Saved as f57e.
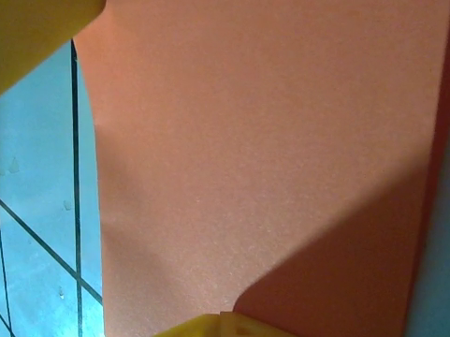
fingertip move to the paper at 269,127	right: 0.9 centimetres; up: 5.2 centimetres; forward: 0.3 centimetres
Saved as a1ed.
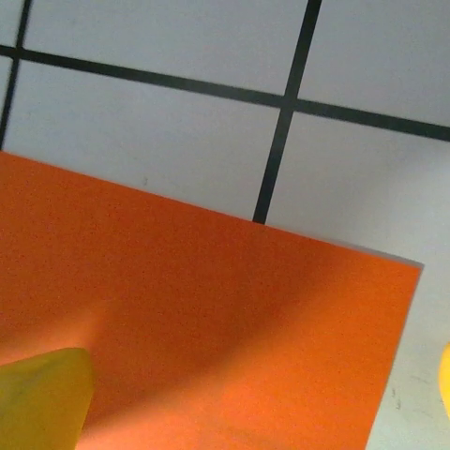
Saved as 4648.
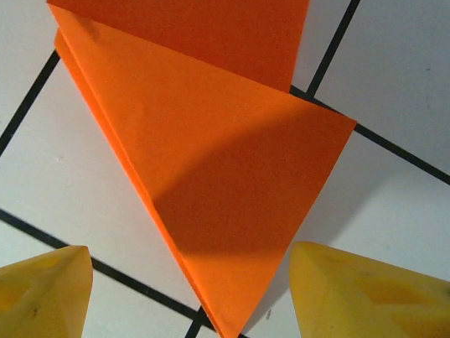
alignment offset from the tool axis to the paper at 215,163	right: 1.0 centimetres; up: 1.3 centimetres
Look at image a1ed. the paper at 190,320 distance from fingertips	3.2 centimetres
